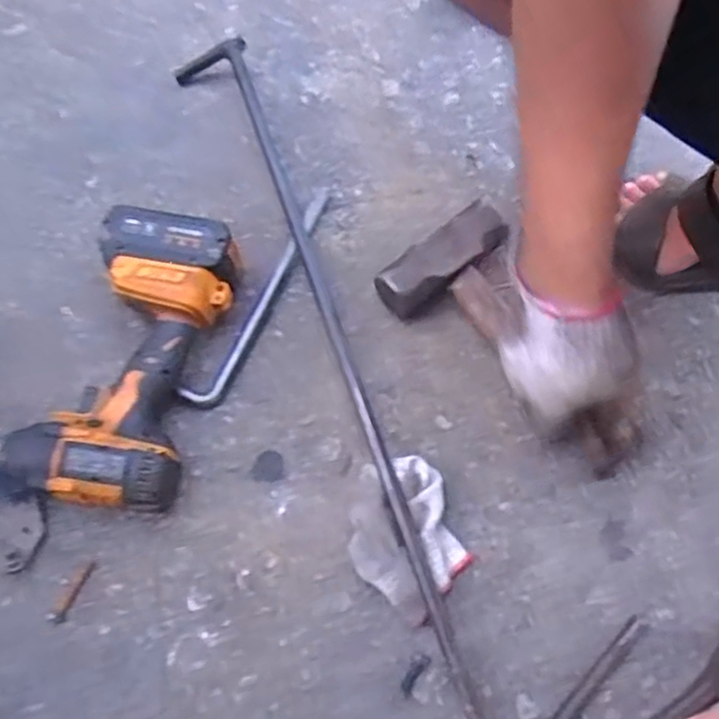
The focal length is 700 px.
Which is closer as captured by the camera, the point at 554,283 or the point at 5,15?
the point at 554,283

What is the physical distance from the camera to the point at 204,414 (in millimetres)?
589

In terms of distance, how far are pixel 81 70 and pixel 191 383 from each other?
0.37 m

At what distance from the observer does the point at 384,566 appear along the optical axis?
21.19 inches

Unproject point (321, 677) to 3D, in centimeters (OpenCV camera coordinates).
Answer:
(-3.0, 24.6, 53.5)

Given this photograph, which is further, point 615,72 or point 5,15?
point 5,15

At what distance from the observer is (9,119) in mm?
678

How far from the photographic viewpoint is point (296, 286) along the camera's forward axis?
2.071 feet

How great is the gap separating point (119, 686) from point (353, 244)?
16.50 inches

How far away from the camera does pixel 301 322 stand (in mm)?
628

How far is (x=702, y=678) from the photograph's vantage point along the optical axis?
54.2 cm

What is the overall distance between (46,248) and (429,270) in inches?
13.97

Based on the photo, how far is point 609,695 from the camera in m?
0.54

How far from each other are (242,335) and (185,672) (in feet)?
0.91

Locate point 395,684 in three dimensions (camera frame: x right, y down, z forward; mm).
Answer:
(27, 251, 535)

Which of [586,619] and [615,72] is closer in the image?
[615,72]

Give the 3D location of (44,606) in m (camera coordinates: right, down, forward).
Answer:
(-0.248, 0.194, 0.540)

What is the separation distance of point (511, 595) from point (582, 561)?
67mm

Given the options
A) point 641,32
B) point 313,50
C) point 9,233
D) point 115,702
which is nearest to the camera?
point 641,32

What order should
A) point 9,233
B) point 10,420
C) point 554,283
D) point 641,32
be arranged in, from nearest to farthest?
point 641,32
point 554,283
point 10,420
point 9,233

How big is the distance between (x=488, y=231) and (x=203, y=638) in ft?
1.34

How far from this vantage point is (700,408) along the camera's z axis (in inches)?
24.38

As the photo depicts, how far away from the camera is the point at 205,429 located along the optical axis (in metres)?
0.59
